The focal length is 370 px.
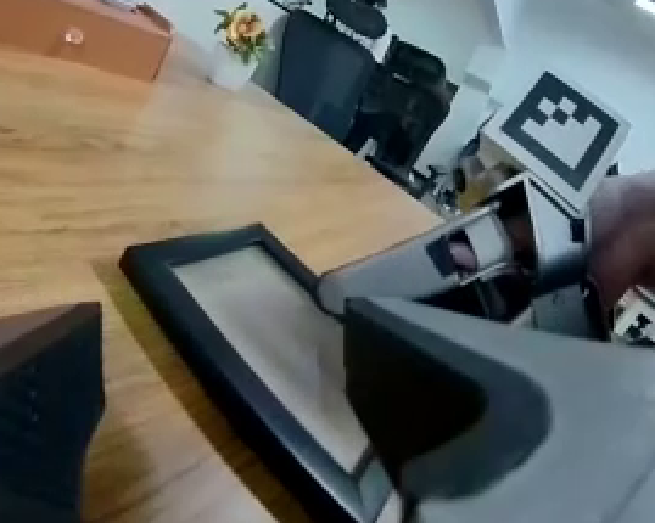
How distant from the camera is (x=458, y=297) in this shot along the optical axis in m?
0.227

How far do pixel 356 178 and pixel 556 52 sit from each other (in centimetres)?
487.9

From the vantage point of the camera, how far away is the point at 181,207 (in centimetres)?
23.8

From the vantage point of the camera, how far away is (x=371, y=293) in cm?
20.9

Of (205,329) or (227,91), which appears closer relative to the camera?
(205,329)

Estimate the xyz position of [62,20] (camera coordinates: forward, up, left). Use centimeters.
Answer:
(25.4, 23.5, 26.9)

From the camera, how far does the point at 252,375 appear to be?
0.162 metres

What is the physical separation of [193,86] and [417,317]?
20.12 inches

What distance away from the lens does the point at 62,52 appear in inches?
10.94

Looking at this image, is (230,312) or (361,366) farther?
(230,312)

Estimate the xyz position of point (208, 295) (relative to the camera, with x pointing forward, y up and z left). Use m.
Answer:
(0.186, -0.019, 0.059)

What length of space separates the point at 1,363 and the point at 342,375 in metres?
0.167

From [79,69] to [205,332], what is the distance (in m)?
0.333

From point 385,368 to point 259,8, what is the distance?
1.192 metres

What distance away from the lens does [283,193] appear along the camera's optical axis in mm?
352

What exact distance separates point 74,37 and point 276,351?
1.213ft

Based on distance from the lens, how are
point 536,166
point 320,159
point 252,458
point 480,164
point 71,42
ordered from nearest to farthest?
point 252,458 < point 536,166 < point 480,164 < point 71,42 < point 320,159

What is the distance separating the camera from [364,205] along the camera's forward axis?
1.481 ft

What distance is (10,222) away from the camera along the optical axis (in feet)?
0.453

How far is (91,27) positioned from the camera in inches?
11.09

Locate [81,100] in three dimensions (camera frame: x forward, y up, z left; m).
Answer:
(0.253, 0.131, 0.215)

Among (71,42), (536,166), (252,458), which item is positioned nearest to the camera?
(252,458)

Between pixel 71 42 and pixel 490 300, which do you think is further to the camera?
pixel 71 42
